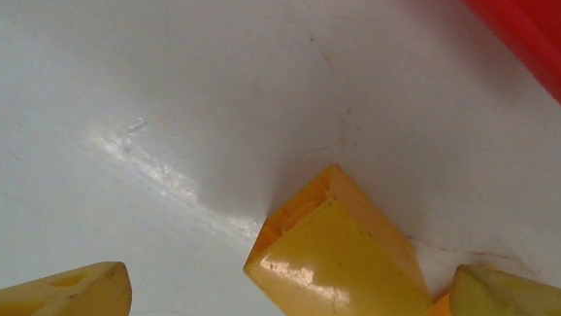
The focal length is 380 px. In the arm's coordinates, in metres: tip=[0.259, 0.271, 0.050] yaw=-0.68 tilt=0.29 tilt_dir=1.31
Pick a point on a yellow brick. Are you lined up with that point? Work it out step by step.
Yellow brick: pixel (338, 271)
Going straight down, the gripper lands at: (292, 275)
Gap right in the picture ≈ 0.011 m
Gap up in the picture ≈ 0.002 m
Picture right, in the arm's axes = (cos(yaw), sin(yaw)) = (cos(-0.68), sin(-0.68)) = (0.778, -0.629)
Picture up, in the arm's axes = (-sin(yaw), cos(yaw)) = (0.629, 0.778)
Move = gap right · picture right + gap up · picture up = 0.011 · (0.778, -0.629) + 0.002 · (0.629, 0.778) = (0.010, -0.005) m
New position = tip + move = (0.259, 0.271) + (0.010, -0.005) = (0.269, 0.266) m
Length of the move = √(0.010² + (-0.005)²) = 0.011 m
Lined up (within 0.02 m)? 0.011 < 0.02, so yes
